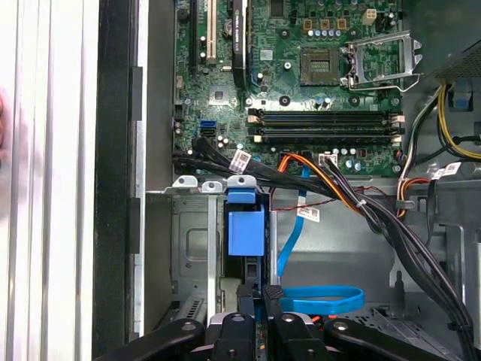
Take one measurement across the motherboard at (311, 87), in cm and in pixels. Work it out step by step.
Actual size ≈ 23.3 cm
Edges: (174, 87), (397, 87)
Apparent size = 397 - 174 = 223 px
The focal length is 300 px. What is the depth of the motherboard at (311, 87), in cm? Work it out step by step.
Depth = focal length × actual size / apparent size = 300 × 23.3 / 223 = 31.3 cm
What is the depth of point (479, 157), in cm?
27.1
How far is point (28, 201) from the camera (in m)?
0.346
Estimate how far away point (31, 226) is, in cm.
34.5
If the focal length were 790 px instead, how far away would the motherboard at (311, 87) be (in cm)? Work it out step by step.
Depth = focal length × actual size / apparent size = 790 × 23.3 / 223 = 82.5 cm
